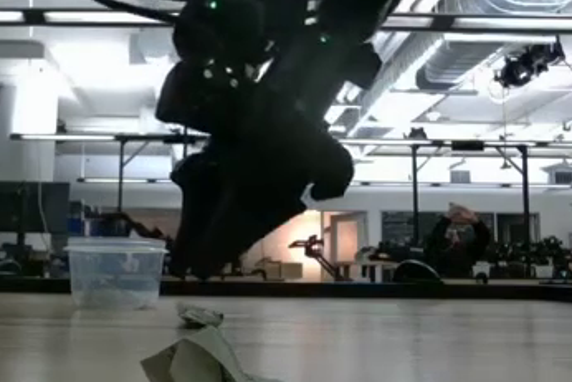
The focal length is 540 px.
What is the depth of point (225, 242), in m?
0.343
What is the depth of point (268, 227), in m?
0.346
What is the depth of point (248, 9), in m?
0.398
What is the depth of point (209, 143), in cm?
40.6
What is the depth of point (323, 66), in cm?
38.7
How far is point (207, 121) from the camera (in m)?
0.379
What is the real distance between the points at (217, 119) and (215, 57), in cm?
4.5
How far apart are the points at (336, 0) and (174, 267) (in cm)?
22.8
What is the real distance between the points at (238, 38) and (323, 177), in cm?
15.0
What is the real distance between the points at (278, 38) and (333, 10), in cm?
5.1
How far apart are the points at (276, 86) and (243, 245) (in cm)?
11.7
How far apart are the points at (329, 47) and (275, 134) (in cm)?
13.3
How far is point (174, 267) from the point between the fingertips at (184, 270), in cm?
2.5
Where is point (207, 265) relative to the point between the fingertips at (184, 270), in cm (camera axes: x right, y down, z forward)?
1.6, -0.6, -2.7
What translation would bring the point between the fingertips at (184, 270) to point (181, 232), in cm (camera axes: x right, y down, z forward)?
-0.4, -2.5, 3.0
